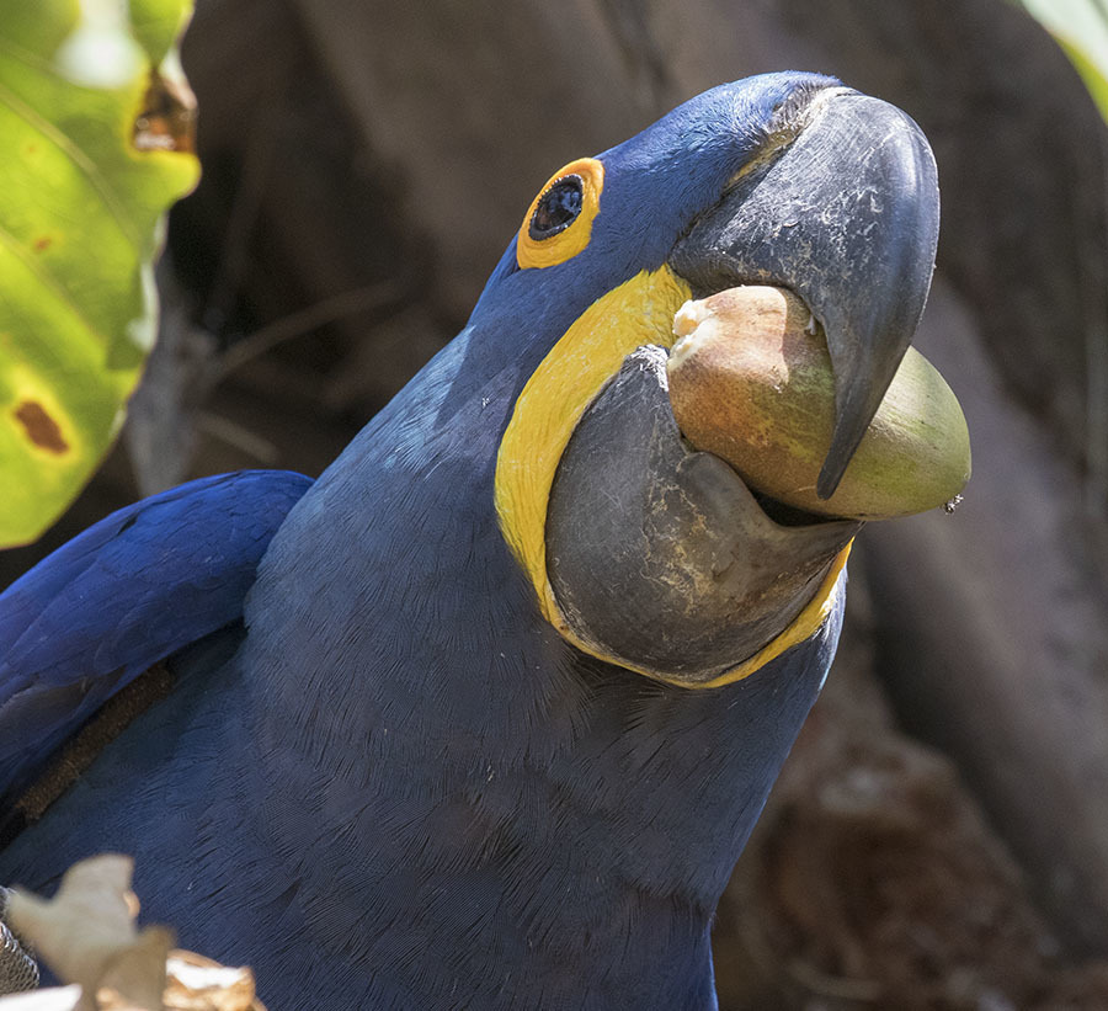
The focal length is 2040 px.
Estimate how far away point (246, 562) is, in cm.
53.5
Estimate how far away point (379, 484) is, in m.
0.484
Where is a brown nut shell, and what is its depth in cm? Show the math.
Pixel: (792, 409)
Endpoints: (676, 342), (962, 488)
Apparent size = √((962 − 676)² + (488 − 342)²) = 321 px
True size ≈ 6.4 cm
Distance from the camera = focal length × true size / apparent size = 2040 × 6.4 / 321 = 40.7 cm
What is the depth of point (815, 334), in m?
0.408
